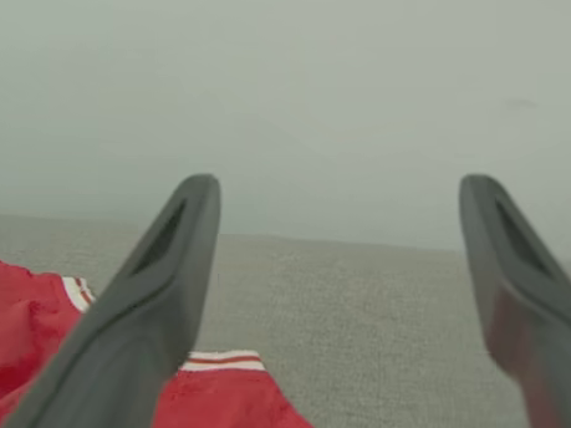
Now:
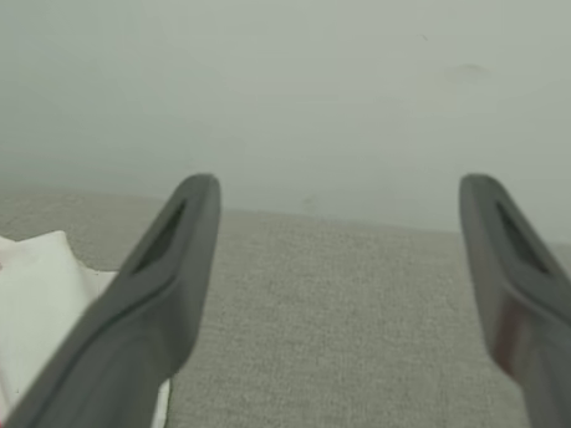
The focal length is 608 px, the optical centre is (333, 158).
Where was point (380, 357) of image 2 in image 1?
[473, 366]
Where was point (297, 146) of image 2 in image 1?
[363, 182]
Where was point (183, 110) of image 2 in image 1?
[257, 153]
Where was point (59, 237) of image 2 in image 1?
hidden
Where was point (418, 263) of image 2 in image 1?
hidden
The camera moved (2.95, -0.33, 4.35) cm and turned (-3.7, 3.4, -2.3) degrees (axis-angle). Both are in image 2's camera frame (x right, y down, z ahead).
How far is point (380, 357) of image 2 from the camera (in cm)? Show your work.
Match in image 1: (473, 366)
Lens distortion: small
Corrected for the turn = (473, 366) rotated by (3.7, -3.4, 2.3) degrees = (426, 325)
Disparity in x = 426 - 380 = 46 px
Pixels from centre = 426 - 333 = 93 px
Depth = (focal length · move right - pixels from centre · move ahead) / disparity = (608 · 2.95 - 93 · 4.35) / 46 = (1793.6 - 404.55) / 46 = 1389.05 / 46 = 30.2 cm
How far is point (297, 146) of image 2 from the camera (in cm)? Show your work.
Match in image 1: (363, 182)
Lens distortion: small
Corrected for the turn = (363, 182) rotated by (3.7, -3.4, 2.3) degrees = (327, 143)
Disparity in x = 327 - 297 = 30 px
Pixels from centre = 327 - 333 = -6 px
Depth = (focal length · move right - pixels from centre · move ahead) / disparity = (608 · 2.95 - (-6) · 4.35) / 30 = (1793.6 - (-26.1)) / 30 = 1819.7 / 30 = 60.7 cm
